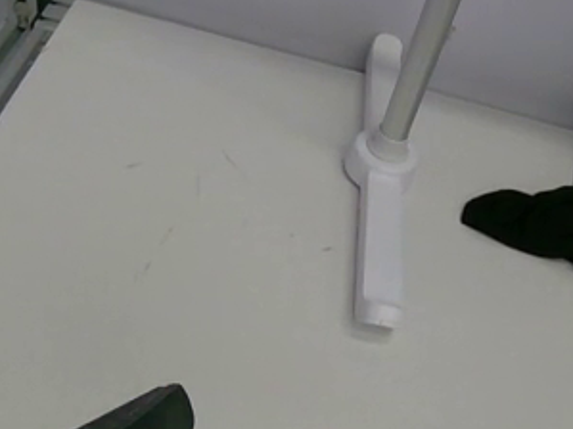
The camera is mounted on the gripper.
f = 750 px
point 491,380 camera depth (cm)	51
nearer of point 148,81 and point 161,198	point 161,198
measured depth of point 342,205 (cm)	62
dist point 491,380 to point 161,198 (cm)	28
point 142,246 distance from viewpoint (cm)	55
